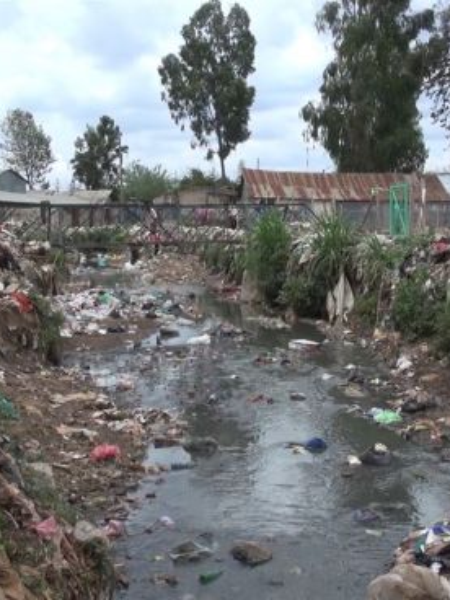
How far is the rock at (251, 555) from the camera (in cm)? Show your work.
Opposite edges: (230, 553), (272, 553)
Physical span ≈ 27.0 cm
Span in the image = 272 − 230 = 42 px
Focal length ≈ 820 px
Distance from the camera = focal length × physical span / span in the image = 820 × 27.0 / 42 = 527.1 cm
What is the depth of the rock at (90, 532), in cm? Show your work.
Opposite edges: (71, 532), (108, 533)
Physical span ≈ 19.6 cm
Span in the image = √((108 − 71)² + (533 − 532)²) = 37 px
Distance from the camera = focal length × physical span / span in the image = 820 × 19.6 / 37 = 434.4 cm
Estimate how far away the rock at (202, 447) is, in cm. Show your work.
Opposite edges: (182, 446), (218, 446)
Physical span ≈ 33.8 cm
Span in the image = 218 − 182 = 36 px
Distance from the camera = focal length × physical span / span in the image = 820 × 33.8 / 36 = 769.9 cm
